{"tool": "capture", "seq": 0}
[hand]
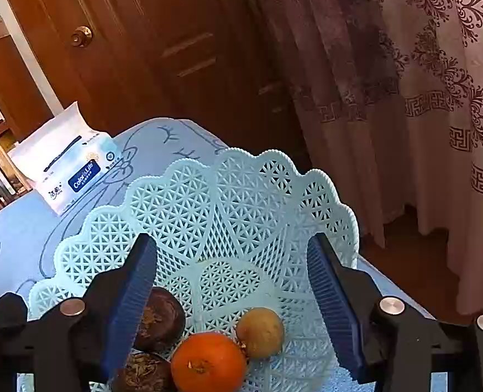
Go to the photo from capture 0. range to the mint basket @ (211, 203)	10 in.
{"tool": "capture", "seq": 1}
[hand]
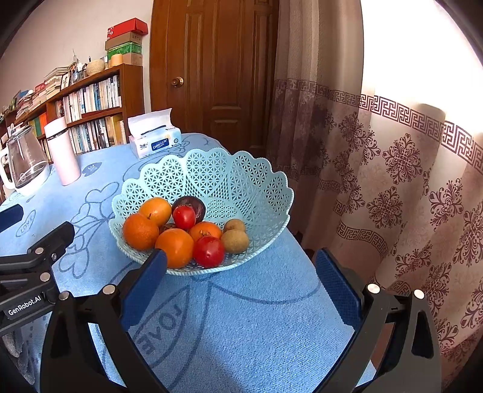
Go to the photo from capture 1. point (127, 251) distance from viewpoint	5 in.
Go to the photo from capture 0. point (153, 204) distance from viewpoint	10 in.
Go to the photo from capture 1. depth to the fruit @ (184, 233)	6 in.
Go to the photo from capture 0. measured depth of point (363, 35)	25 in.
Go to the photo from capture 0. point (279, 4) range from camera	28 in.
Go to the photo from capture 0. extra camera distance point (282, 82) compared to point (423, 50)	21 in.
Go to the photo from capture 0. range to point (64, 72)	40 in.
